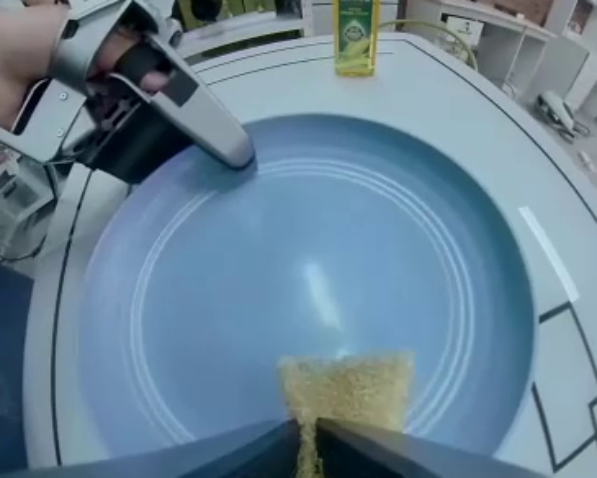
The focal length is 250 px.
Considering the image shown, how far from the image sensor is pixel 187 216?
17.0 cm

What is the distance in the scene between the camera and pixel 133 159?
6.70 inches

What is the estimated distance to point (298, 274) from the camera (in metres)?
0.15

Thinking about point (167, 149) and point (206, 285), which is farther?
point (167, 149)

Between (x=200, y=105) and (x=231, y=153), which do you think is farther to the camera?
(x=231, y=153)

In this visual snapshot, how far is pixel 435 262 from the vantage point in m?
0.14

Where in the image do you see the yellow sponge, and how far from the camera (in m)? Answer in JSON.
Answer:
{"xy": [344, 385], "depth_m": 0.101}

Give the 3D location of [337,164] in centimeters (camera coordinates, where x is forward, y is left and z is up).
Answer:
(18.3, -2.8, 5.5)

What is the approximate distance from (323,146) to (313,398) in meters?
0.17

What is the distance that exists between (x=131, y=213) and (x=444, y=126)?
28.8 centimetres

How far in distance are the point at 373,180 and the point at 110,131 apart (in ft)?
0.62

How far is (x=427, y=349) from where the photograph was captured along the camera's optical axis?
0.374 feet

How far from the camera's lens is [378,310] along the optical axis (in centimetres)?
13.1

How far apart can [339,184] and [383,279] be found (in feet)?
0.25

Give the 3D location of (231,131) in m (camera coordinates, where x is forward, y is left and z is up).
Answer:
(0.167, 0.045, 0.074)

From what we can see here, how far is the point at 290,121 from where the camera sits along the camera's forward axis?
7.57 inches

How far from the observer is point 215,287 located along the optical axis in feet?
0.49

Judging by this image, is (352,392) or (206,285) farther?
(206,285)
